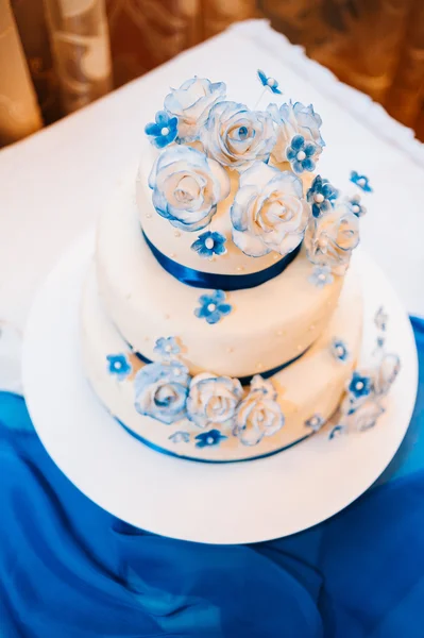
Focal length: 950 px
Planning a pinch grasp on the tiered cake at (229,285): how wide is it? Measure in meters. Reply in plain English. Around 0.244 metres, I'd say.
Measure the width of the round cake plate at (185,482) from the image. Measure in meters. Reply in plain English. 0.372 metres, roughly.
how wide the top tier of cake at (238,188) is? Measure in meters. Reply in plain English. 0.172 metres or so.
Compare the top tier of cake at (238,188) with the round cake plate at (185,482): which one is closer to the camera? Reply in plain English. The nearer one is the top tier of cake.
